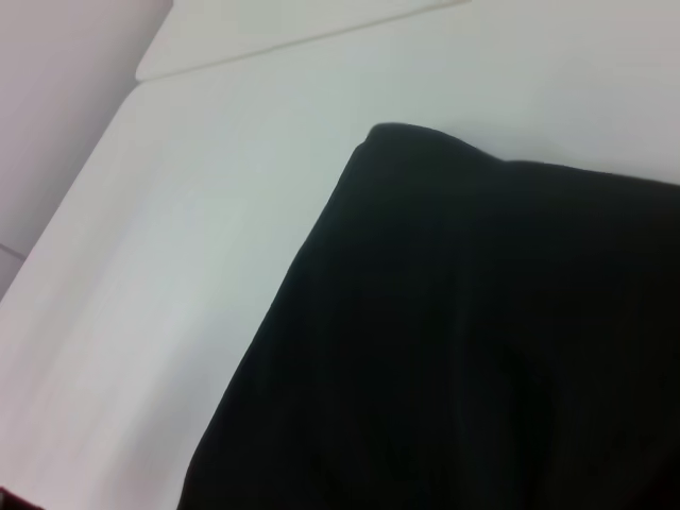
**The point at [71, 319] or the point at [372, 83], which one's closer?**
Closer: the point at [372, 83]

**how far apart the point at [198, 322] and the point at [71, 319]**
169 mm or so.

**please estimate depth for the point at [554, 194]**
I'd say 264 mm.

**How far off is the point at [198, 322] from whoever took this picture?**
Somewhere near 404 mm.

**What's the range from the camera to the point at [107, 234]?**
555 mm.

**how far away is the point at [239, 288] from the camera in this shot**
That's 396 mm.

